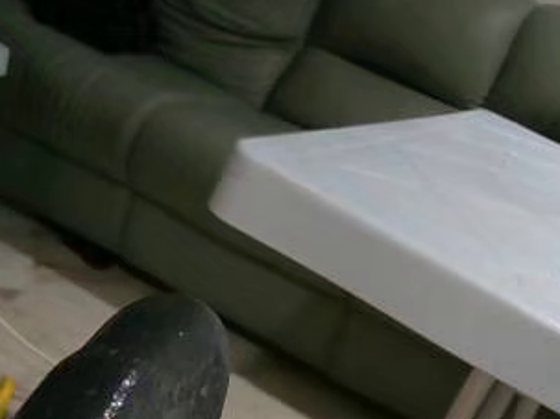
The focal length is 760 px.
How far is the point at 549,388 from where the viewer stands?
376 mm

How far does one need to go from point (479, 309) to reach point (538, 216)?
246 mm

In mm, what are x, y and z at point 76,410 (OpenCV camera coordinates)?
(-18, 18, 71)

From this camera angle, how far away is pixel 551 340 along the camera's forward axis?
1.234ft

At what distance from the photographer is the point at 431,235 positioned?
1.449 ft

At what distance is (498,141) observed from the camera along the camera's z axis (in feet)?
2.824

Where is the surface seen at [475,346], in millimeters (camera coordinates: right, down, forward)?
(106, 74, 392)

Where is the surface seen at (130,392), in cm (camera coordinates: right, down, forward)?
(-1.4, 1.8, 7.5)

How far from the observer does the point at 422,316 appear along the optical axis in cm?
40.3

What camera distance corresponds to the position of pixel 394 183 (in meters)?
0.519

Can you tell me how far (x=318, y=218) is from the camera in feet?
1.393

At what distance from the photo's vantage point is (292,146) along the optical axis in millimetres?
498

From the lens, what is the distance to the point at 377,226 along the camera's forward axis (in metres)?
0.419
